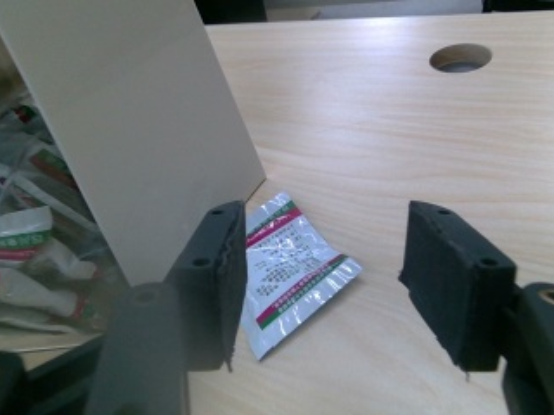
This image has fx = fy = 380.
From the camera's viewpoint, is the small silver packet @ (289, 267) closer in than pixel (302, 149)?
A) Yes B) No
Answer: A
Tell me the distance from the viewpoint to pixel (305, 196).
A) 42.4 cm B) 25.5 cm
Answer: B
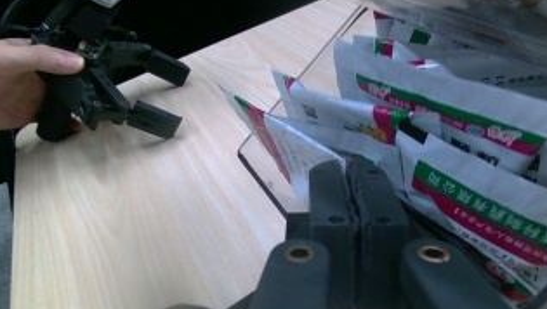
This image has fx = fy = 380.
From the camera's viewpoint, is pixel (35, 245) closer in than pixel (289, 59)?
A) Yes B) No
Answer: A
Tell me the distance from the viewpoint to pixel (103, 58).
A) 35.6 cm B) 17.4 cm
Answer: A
